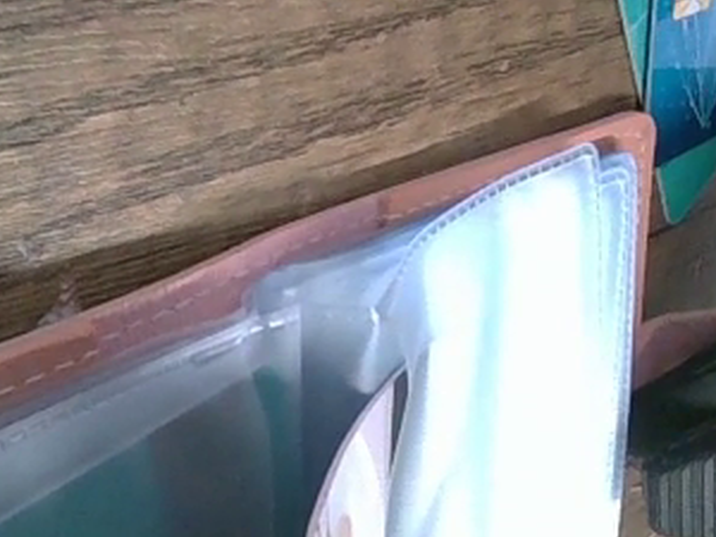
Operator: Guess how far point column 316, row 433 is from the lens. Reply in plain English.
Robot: Point column 316, row 433 appears at a camera distance of 0.115 m.
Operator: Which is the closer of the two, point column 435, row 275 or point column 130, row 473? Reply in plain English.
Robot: Between point column 435, row 275 and point column 130, row 473, the one that comes first in depth is point column 130, row 473.
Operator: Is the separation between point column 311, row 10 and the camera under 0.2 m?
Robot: Yes
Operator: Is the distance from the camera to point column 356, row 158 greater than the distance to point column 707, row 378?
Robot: No
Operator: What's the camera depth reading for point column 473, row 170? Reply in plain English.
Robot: In this image, the depth of point column 473, row 170 is roughly 0.125 m.
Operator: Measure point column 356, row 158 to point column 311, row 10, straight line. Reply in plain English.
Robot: The straight-line distance between point column 356, row 158 and point column 311, row 10 is 0.018 m.
